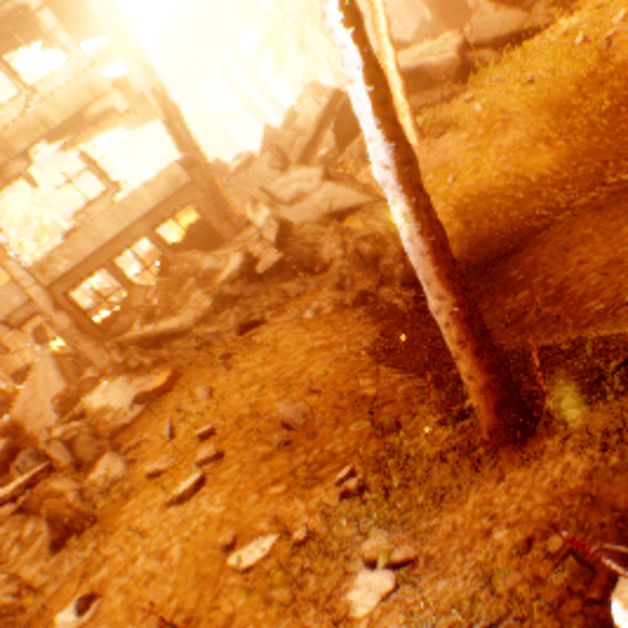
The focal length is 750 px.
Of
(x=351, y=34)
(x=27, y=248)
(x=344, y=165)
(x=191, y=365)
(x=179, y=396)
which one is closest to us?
(x=351, y=34)

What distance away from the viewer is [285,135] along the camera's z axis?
3375 cm

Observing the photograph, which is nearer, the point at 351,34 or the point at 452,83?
the point at 351,34

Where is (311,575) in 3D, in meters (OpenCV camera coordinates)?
(0.03, 2.24, 6.68)

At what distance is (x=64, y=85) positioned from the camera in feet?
69.6

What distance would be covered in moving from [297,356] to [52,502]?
12.8 feet

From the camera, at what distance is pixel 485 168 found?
55.7ft

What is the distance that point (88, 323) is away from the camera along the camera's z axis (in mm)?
22481

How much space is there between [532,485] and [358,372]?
5.23 metres

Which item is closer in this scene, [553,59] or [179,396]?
[179,396]

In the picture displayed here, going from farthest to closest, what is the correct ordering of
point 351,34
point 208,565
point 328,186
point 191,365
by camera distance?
point 328,186 > point 191,365 > point 208,565 > point 351,34

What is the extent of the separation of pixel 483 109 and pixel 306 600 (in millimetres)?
15134

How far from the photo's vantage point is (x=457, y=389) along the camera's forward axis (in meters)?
9.96

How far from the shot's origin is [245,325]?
48.1 feet

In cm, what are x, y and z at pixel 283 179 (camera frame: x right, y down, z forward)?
(-61, -333, 1906)

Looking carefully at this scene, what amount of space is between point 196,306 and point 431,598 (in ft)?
36.9

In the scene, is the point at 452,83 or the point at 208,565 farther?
the point at 452,83

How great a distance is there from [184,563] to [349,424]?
2548mm

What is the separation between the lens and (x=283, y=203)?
18800mm

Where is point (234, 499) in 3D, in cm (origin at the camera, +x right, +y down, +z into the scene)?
(-82, 209, 893)

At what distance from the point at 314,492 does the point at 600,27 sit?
1582cm

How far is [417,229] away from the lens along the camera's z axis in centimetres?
709

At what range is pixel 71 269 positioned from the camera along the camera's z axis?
72.3ft
